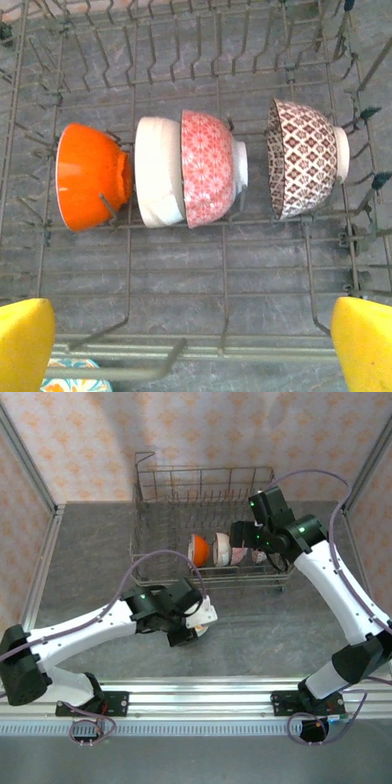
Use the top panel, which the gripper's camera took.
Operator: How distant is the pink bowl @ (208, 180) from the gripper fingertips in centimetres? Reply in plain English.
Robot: The separation between the fingertips and the pink bowl @ (208, 180) measures 18.2 cm.
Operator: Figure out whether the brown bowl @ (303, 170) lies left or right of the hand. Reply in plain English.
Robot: The lateral correction needed for the brown bowl @ (303, 170) is to the right.
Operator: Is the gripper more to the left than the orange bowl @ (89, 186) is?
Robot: nope
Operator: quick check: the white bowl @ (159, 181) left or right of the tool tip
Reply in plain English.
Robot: With respect to the fingers, the white bowl @ (159, 181) is located on the left.
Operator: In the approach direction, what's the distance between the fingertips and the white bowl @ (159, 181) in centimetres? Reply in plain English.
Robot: Depth-wise, along the approach, the white bowl @ (159, 181) lies in front of the fingers by 18.8 cm.
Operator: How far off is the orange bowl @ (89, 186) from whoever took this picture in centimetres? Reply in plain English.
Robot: The camera is separated from the orange bowl @ (89, 186) by 30.4 cm.
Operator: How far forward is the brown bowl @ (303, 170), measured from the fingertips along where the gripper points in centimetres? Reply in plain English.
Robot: For the fingertips to be even with the brown bowl @ (303, 170), the arm must advance 17.2 cm.
